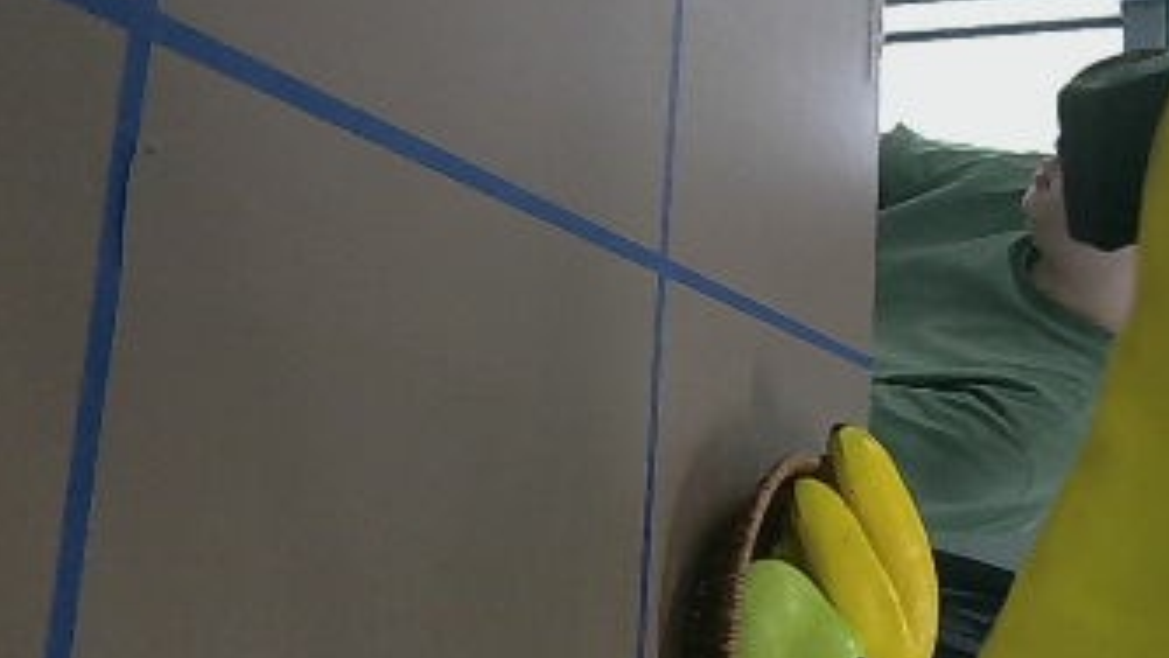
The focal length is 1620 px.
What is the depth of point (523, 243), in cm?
72.1
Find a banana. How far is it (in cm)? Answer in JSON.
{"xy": [862, 467], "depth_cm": 96.7}
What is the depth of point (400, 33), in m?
0.63
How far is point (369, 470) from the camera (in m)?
0.60
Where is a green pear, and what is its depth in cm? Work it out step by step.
Location: (799, 649)
Edges: (743, 630), (852, 630)
Apparent span = 852 - 743 = 109 px
Real span ≈ 5.8 cm
Depth = focal length · real span / apparent span = 1620 · 5.8 / 109 = 86.2 cm
